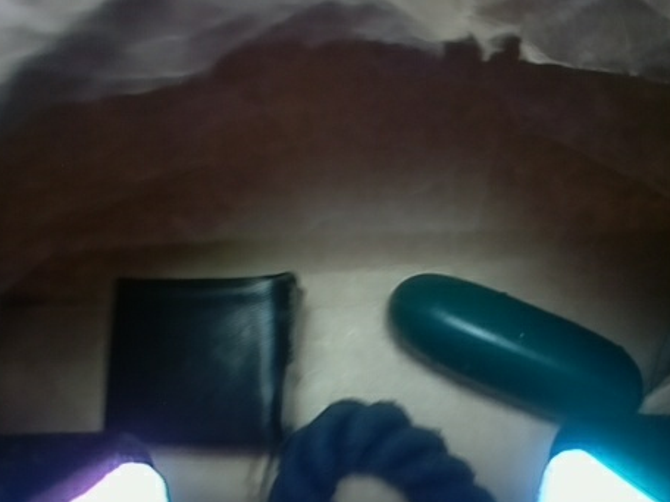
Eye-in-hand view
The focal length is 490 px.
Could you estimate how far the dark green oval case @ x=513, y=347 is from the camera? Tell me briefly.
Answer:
About 12.5 cm from the camera.
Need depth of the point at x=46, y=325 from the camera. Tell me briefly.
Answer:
The depth is 13.6 cm.
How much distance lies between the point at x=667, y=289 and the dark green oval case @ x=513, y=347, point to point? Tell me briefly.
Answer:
The distance is about 5.5 cm.
